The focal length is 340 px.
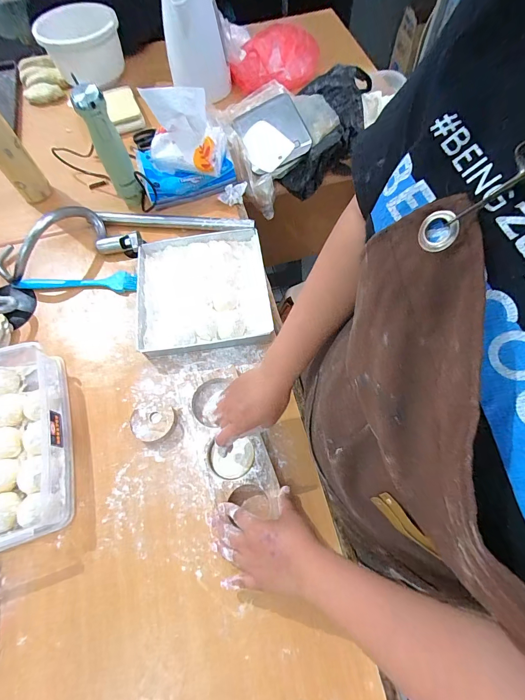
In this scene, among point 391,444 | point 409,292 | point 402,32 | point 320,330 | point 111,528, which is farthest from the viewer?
point 402,32

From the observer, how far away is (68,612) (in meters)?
0.439

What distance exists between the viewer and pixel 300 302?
1.314ft

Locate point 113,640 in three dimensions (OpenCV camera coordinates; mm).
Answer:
(-188, 365, 425)

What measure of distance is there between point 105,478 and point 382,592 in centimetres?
39.8

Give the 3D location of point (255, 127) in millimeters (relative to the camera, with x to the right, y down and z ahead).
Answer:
(-15, -466, 707)

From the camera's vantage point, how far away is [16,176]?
0.674 m

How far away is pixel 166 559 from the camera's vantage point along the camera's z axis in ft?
1.497

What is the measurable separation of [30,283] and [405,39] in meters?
2.141

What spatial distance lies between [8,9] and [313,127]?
1.962 meters

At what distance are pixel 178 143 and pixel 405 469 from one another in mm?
680

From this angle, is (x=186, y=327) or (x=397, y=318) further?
(x=186, y=327)

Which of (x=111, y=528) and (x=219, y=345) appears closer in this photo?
(x=111, y=528)

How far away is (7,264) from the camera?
0.660 meters

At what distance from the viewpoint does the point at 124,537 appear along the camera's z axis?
0.468 meters

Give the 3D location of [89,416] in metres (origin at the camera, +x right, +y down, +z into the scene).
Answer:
(-0.277, 0.106, 0.540)

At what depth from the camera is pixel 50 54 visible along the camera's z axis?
0.857m

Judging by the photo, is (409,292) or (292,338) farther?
(292,338)

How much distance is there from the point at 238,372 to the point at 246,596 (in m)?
0.308

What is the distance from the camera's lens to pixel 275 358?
0.423m

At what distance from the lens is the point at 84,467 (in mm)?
512

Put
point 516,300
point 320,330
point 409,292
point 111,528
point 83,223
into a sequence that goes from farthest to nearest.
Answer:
1. point 83,223
2. point 111,528
3. point 320,330
4. point 409,292
5. point 516,300

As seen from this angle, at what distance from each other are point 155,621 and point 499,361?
19.68 inches
